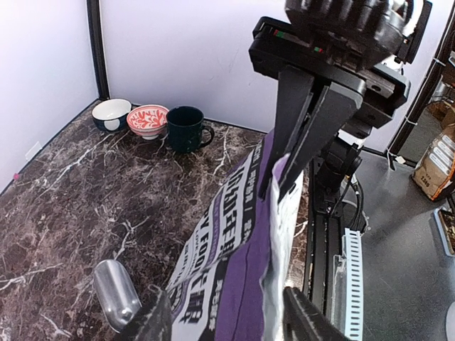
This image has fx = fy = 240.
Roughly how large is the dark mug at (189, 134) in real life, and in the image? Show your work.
True size ≈ 11.5 cm
Edge pixels: (178, 107), (196, 149)
Size in the image = √((196 − 178)² + (149 − 107)²) = 46 px
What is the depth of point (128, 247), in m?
0.405
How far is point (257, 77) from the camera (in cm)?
65.2
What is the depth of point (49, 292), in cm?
31.5
